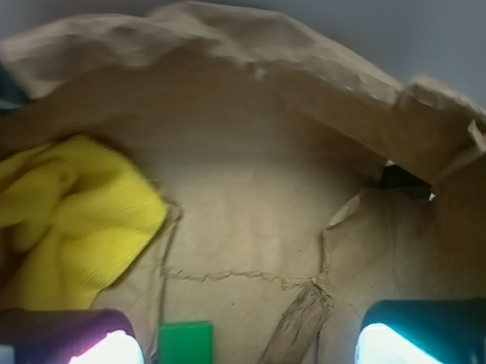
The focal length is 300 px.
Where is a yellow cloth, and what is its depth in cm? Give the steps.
Position in the image: (68, 203)
Endpoints: (10, 157), (106, 286)
Size in pixels = √((106 − 10)² + (286 − 157)²) = 161 px
Real size ≈ 8.4 cm
Distance = focal length × real size / size in pixels = 300 × 8.4 / 161 = 15.7 cm
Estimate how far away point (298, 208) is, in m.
0.199
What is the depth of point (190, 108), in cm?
16.4
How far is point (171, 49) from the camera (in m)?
0.104
